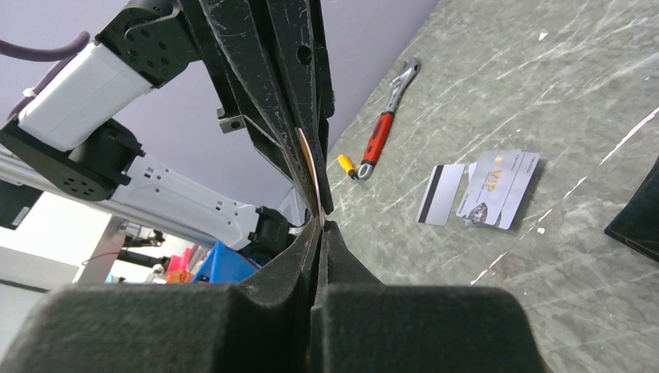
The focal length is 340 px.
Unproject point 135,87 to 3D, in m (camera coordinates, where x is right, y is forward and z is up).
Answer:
(-0.182, 0.304, 0.089)

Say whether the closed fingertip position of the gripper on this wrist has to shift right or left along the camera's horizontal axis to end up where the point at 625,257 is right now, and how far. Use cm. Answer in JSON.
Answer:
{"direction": "right", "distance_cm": 22.7}

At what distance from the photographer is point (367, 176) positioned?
0.610 m

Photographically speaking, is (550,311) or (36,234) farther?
(36,234)

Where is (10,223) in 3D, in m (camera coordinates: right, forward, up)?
(-0.813, 0.834, -0.096)

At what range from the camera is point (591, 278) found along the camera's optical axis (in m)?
0.267

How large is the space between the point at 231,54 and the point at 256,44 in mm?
14

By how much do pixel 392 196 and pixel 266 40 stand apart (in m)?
0.388

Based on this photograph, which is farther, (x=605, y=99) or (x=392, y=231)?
(x=392, y=231)

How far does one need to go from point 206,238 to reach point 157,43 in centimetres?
66.1

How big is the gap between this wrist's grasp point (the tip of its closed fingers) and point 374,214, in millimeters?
402

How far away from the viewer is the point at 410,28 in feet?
2.393

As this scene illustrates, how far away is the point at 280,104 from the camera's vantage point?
17.3 cm

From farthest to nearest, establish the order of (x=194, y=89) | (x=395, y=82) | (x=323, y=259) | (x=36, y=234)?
(x=36, y=234) → (x=194, y=89) → (x=395, y=82) → (x=323, y=259)

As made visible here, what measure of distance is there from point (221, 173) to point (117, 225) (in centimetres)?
45.8

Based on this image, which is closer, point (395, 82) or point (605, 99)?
point (605, 99)

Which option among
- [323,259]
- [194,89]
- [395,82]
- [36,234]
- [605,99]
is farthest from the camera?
[36,234]

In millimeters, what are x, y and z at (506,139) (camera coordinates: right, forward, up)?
(201, 396, 54)

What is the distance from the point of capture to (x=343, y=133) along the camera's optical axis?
788mm

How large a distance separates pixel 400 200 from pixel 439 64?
0.256 meters

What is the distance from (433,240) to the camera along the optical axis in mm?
421

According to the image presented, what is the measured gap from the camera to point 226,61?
0.187m

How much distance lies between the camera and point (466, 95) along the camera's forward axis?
1.602 feet

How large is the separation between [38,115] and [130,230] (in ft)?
2.618

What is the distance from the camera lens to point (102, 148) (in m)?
0.416

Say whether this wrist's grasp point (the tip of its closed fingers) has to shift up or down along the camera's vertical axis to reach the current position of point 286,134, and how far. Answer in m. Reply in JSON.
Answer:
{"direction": "up", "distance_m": 0.045}

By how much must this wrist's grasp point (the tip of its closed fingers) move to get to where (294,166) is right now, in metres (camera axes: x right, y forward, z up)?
(-0.016, 0.025, 0.028)
